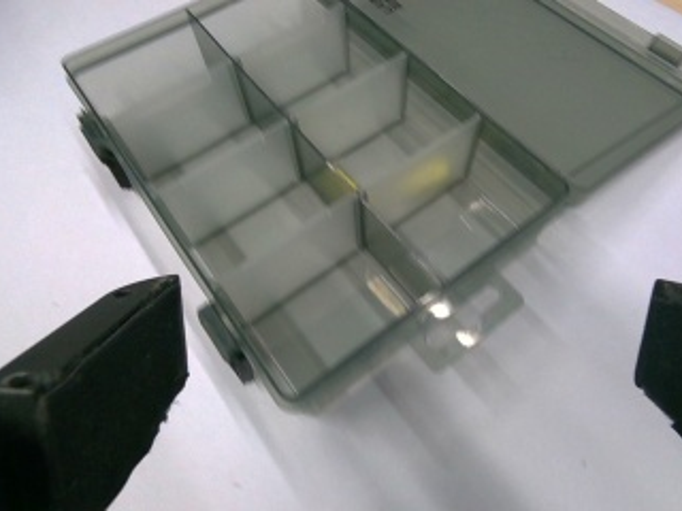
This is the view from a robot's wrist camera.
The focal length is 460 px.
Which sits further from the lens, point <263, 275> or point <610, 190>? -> point <610, 190>
